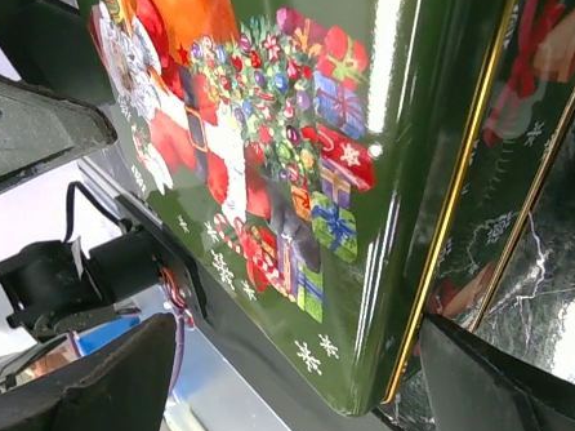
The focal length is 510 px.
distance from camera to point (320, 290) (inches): 5.4
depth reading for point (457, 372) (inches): 4.3
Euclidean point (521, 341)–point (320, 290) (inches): 3.3
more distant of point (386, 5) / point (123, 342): point (123, 342)
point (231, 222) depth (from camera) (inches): 6.7
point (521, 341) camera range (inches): 6.7
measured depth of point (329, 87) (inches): 4.0
